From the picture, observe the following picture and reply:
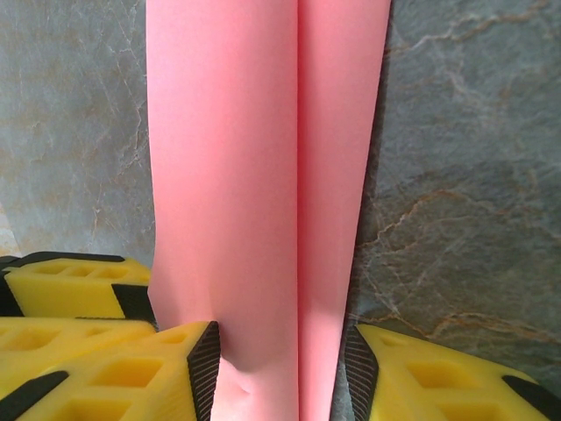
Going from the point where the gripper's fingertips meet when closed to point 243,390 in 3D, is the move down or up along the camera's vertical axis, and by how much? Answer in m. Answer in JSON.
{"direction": "down", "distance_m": 0.022}

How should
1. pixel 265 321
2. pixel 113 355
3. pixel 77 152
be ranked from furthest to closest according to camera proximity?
pixel 77 152 → pixel 265 321 → pixel 113 355

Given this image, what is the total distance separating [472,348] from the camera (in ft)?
0.23

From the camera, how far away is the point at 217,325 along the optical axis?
0.327ft

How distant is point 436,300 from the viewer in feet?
0.24

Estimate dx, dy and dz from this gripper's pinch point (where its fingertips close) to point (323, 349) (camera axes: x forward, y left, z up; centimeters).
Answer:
(0.1, -1.0, -0.4)

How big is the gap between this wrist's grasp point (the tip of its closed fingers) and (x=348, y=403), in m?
0.03

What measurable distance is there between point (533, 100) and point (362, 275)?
0.05 meters

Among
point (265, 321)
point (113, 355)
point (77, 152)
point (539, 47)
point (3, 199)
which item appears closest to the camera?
point (539, 47)

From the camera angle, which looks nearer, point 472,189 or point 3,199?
point 472,189

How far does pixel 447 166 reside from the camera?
6.3 centimetres

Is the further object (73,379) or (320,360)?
(320,360)

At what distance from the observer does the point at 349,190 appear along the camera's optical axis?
0.248 ft

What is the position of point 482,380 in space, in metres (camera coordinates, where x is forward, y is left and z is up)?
(0.062, -0.036, -0.031)

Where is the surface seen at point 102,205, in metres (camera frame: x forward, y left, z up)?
(0.201, 0.107, 0.001)

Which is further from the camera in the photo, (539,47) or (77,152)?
(77,152)

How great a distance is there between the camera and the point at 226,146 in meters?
0.08

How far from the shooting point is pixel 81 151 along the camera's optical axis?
0.20 meters

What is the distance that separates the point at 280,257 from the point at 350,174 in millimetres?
27

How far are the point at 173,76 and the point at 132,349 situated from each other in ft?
0.21

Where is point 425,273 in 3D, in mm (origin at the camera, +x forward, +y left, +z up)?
(72, -30, -14)

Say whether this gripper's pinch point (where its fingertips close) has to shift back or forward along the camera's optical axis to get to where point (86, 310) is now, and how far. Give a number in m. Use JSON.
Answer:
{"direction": "forward", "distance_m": 0.026}

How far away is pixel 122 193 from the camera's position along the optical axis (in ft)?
0.57

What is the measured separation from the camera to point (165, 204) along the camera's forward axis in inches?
3.96

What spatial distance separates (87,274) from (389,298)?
112 mm

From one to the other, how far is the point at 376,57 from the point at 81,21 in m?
0.15

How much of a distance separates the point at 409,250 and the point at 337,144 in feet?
0.09
